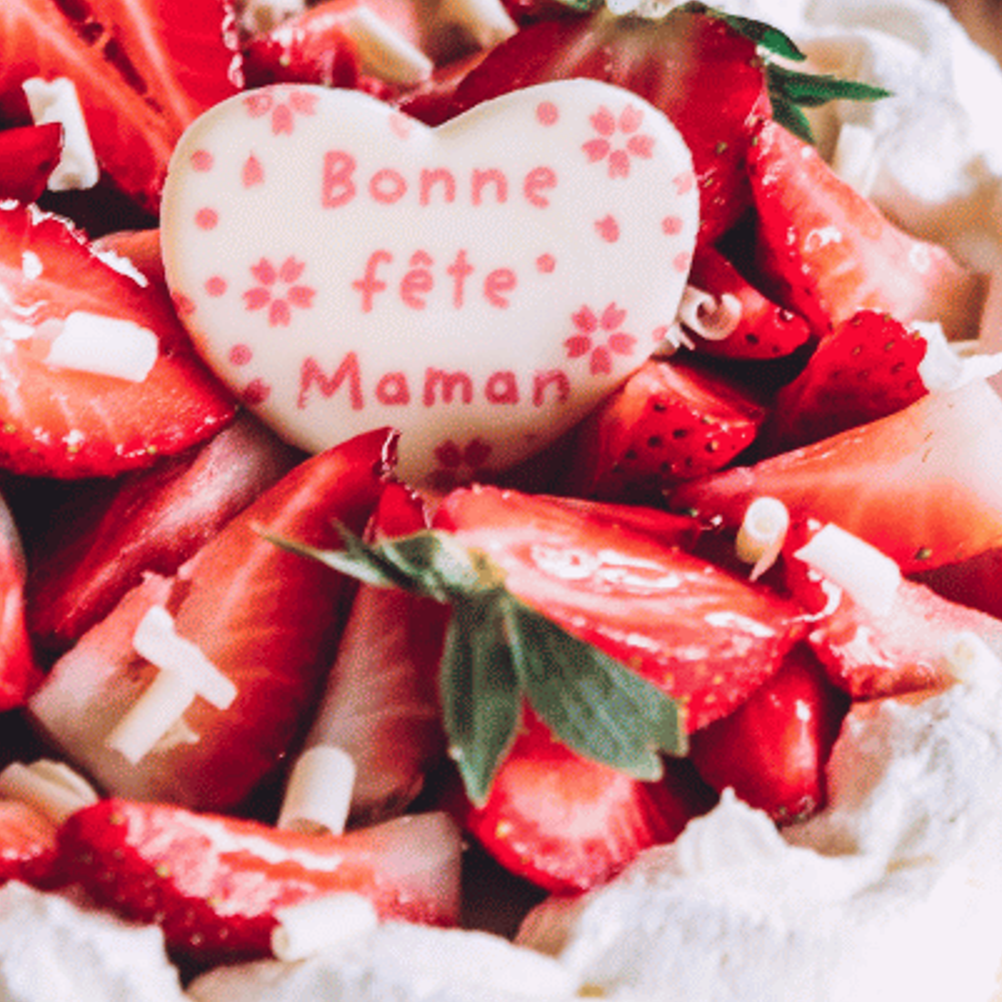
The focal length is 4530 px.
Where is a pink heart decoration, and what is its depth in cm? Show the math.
Location: (428, 266)
Opposite edges: (168, 271), (688, 256)
Size in the image = sqrt((688 - 168)^2 + (271 - 256)^2) = 520 px
Actual size ≈ 5.0 cm
Distance from the camera = focal length * actual size / size in the image = 4530 * 5.0 / 520 = 43.6 cm
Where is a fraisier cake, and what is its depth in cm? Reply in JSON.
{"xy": [273, 743], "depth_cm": 42.1}
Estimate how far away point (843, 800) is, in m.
0.415
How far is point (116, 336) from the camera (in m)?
0.432
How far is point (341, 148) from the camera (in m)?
0.435
